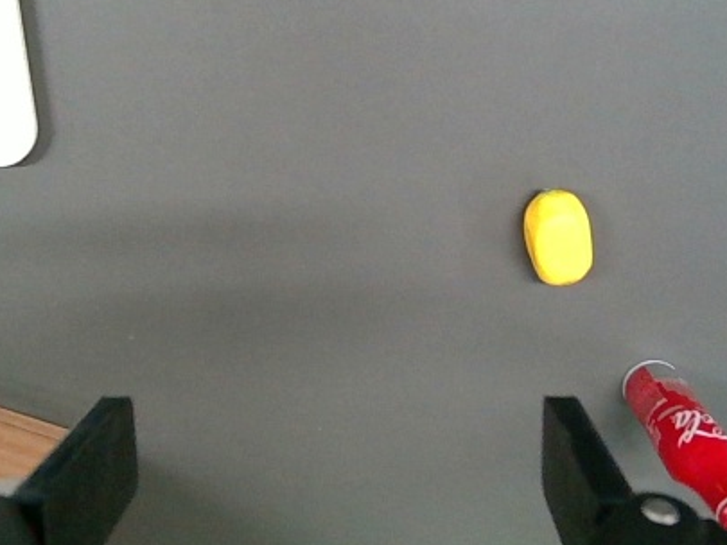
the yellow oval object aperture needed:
4.9 cm
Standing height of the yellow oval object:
4.5 cm
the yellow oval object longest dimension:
7.7 cm
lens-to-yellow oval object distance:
54.6 cm
